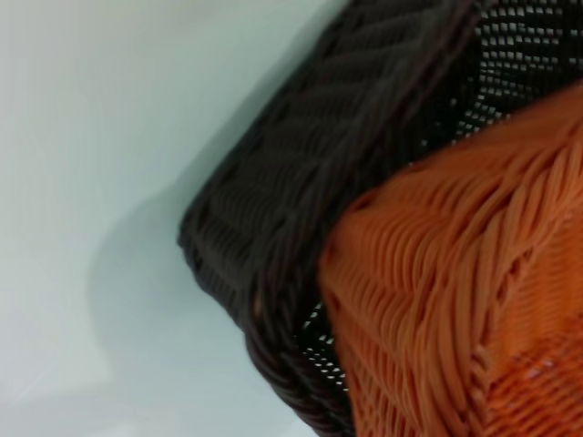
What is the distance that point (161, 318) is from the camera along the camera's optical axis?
269 millimetres

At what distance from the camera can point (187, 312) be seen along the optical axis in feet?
0.916

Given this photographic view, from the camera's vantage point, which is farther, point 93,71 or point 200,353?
point 200,353

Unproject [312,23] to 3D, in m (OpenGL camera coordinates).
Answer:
(0.008, 0.102, -0.287)

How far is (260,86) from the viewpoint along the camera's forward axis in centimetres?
27.4

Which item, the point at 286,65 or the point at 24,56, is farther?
the point at 286,65

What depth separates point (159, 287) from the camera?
26.4cm

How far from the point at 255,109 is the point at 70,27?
9.9cm

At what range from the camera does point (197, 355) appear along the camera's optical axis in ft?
0.958

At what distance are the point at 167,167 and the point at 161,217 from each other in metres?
0.024

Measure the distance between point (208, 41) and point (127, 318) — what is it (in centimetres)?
13.1

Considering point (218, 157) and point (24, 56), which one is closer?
point (24, 56)

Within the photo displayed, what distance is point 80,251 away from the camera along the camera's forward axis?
0.228 metres

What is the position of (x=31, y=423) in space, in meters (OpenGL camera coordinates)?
(-0.114, -0.088, -0.239)

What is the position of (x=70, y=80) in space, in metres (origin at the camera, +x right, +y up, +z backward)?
(-0.083, 0.051, -0.203)

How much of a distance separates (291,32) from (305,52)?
15mm

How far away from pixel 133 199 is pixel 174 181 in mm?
22

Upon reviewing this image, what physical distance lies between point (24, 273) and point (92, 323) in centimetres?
4.3

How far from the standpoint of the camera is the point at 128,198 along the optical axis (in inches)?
9.34

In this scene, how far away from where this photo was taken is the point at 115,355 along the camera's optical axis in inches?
10.17

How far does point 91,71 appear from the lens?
8.18 inches
